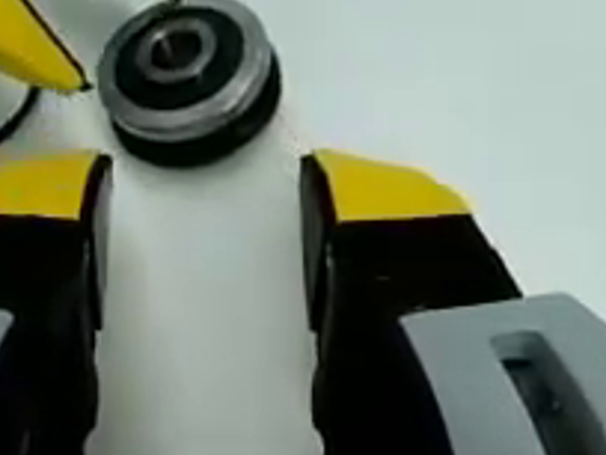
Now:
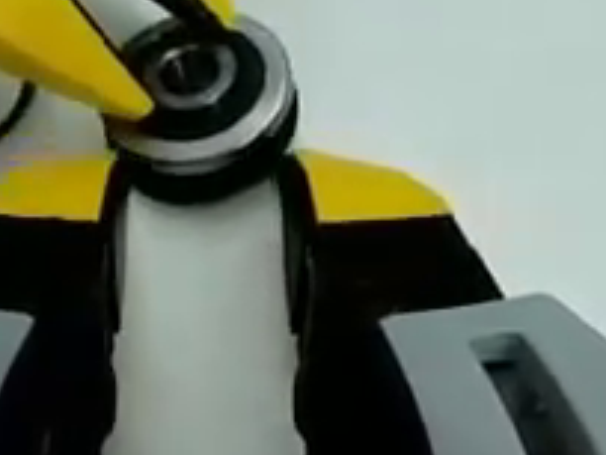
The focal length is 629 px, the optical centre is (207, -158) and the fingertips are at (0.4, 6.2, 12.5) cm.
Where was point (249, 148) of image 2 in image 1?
[230, 114]
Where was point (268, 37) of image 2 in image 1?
[244, 11]
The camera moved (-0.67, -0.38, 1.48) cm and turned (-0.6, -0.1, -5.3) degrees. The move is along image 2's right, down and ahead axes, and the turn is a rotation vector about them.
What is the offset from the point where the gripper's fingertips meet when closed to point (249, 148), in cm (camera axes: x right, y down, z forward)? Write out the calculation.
Same point in image 1: (230, 114)
Lens distortion: too large to triangulate
Depth ≈ 11.4 cm
Right of the camera ≈ 0.8 cm
Down from the camera ≈ 6.0 cm
Offset = (right, down, depth) - fingertips = (0.8, 6.0, 11.4) - (0.4, 6.2, 12.5) = (0.4, -0.2, -1.1) cm
Would the fingertips close on that exact spot? yes
